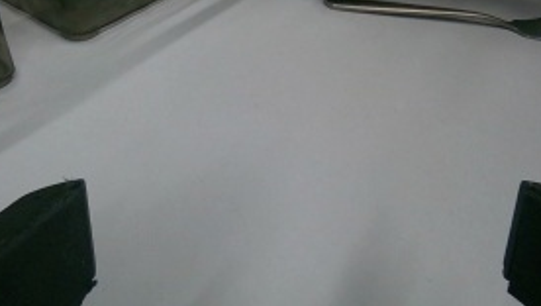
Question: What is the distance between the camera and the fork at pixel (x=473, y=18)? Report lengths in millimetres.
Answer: 294mm

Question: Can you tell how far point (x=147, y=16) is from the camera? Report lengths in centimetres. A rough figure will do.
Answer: 23cm

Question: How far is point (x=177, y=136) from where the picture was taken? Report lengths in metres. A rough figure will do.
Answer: 0.18m

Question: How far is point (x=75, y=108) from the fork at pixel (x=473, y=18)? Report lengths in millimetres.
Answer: 259mm

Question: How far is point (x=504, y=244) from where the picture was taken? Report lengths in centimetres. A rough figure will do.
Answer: 17cm

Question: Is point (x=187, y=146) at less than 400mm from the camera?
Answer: Yes

